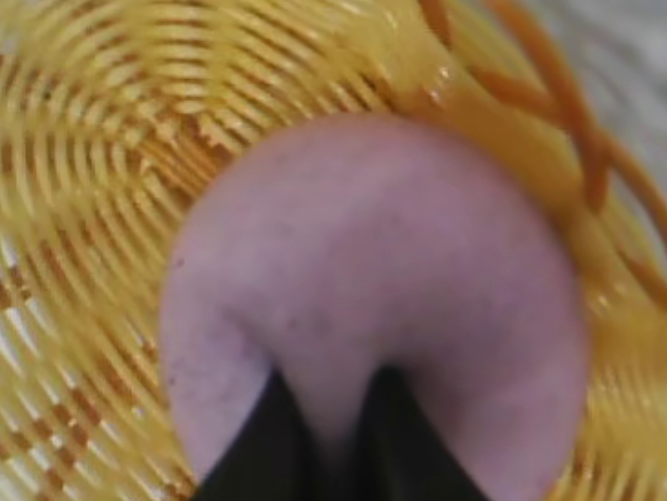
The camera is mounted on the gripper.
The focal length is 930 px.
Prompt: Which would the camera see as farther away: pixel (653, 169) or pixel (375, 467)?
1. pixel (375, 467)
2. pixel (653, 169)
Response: 2

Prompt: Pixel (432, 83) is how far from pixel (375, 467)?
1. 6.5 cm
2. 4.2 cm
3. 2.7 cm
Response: 1

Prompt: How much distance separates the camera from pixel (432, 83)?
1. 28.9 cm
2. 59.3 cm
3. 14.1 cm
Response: 3

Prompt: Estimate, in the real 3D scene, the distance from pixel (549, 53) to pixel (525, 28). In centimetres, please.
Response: 0.5 cm

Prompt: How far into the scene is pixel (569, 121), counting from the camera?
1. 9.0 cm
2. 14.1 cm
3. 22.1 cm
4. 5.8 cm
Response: 2

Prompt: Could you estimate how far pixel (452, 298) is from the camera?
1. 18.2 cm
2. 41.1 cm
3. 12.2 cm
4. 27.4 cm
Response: 3

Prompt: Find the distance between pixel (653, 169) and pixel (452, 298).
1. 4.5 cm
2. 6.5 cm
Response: 1

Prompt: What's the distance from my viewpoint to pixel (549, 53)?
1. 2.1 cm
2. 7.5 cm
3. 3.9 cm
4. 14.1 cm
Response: 4

